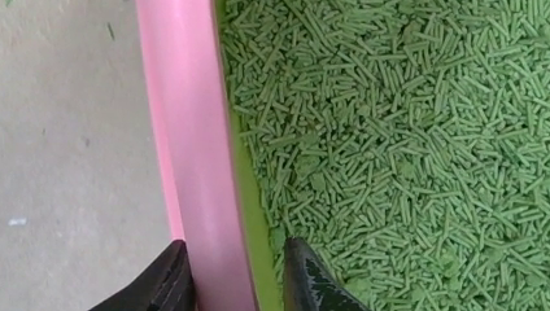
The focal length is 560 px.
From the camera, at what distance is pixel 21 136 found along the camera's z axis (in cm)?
26.8

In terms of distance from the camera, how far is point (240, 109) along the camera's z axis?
227 millimetres

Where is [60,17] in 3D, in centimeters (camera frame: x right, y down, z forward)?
(-10.2, -6.6, 26.4)

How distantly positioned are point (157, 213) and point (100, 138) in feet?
0.147

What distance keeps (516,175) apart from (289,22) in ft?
0.363

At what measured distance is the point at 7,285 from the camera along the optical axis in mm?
272

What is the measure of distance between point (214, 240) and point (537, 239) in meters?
0.160

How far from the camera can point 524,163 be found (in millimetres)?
224

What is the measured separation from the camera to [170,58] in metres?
0.119

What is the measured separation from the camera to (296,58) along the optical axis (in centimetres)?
22.8

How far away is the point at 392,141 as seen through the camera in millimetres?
225

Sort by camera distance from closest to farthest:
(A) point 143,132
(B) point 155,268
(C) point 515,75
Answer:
(B) point 155,268, (C) point 515,75, (A) point 143,132

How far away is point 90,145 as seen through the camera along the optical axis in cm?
26.4

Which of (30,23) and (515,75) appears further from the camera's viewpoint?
(30,23)

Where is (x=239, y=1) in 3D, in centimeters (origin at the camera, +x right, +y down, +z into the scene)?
(-1.5, -6.3, 23.0)

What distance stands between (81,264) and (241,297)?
174 mm

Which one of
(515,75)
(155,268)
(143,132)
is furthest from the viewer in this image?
(143,132)

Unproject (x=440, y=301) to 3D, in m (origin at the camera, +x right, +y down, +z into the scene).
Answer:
(0.068, 0.060, 0.228)

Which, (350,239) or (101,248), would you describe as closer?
(350,239)

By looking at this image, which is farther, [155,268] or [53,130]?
[53,130]

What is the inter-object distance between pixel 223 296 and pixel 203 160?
0.029 meters

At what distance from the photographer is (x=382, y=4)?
22.3 cm

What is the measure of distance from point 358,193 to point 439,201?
0.033 m
